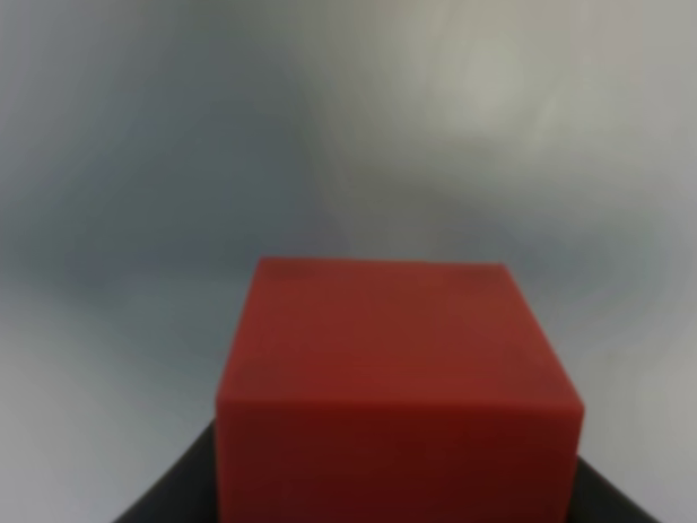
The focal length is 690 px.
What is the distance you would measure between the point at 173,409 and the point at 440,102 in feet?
0.300

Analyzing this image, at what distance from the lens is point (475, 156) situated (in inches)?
5.26

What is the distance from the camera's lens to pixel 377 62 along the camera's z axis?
12.7 cm

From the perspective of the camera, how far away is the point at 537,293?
0.146 metres

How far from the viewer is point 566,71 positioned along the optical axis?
12.7 cm

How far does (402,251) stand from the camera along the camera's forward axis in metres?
0.142

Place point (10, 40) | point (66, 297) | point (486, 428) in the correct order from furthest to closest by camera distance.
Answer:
point (66, 297) → point (10, 40) → point (486, 428)

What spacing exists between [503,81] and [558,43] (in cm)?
1.1

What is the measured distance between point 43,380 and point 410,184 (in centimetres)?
9.4

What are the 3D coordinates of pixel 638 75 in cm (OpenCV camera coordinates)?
(5.3, -3.4, 12.7)

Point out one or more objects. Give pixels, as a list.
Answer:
- red cube [399, 388]

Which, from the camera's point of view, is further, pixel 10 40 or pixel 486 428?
pixel 10 40

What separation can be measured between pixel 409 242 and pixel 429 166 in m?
0.016

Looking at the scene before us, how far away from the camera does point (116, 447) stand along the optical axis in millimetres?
165

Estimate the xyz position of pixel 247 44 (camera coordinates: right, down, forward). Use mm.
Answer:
(-18, -40, 126)

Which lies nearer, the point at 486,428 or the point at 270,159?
the point at 486,428

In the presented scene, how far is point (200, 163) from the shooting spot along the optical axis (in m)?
0.136

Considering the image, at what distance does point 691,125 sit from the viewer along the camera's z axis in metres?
0.130
